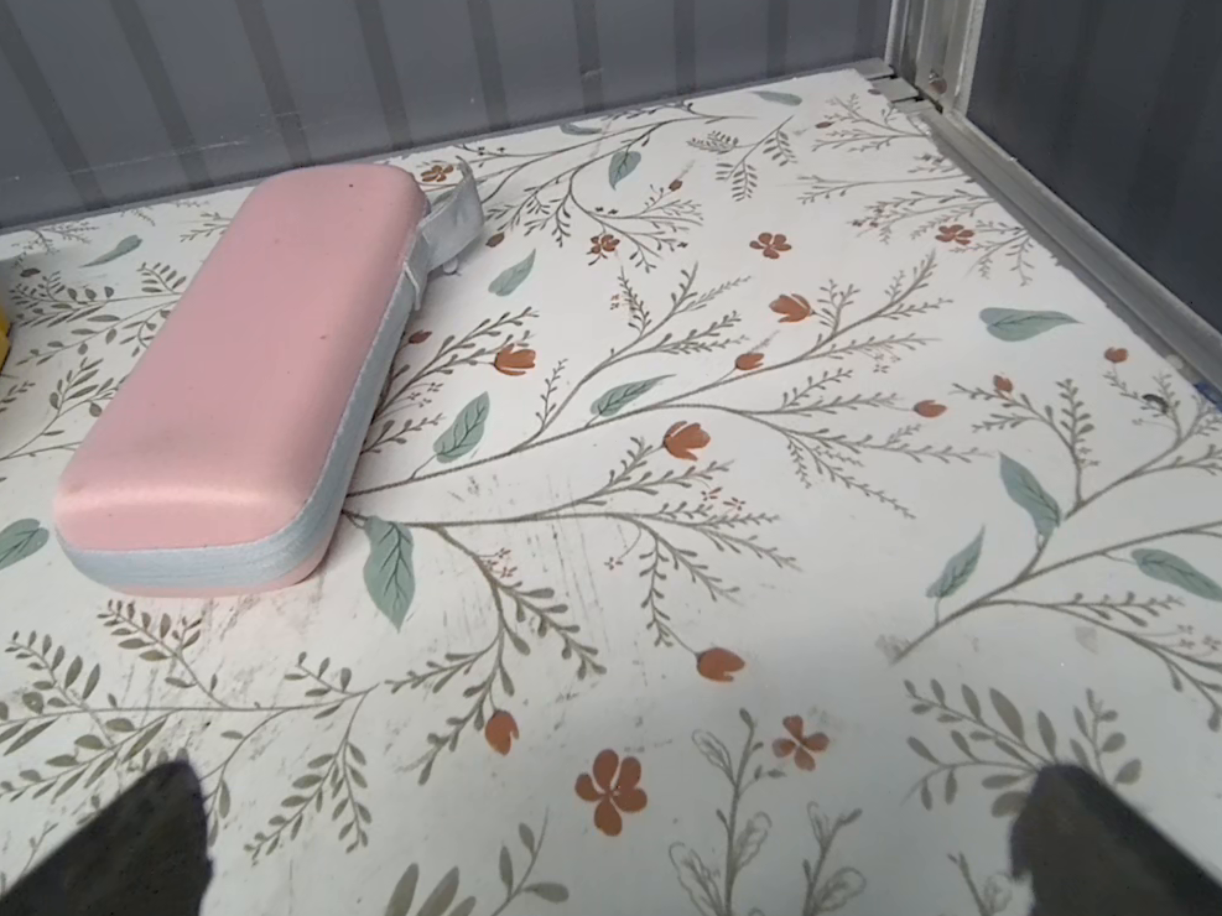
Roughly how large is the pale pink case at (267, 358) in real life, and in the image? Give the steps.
True span ≈ 17.2 cm
Opposite edges: (155, 594), (361, 164)
Span in the image = √((361 - 155)² + (594 - 164)²) = 477 px
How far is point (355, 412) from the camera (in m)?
0.26
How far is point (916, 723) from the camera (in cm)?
20.5
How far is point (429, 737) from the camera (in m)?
0.21
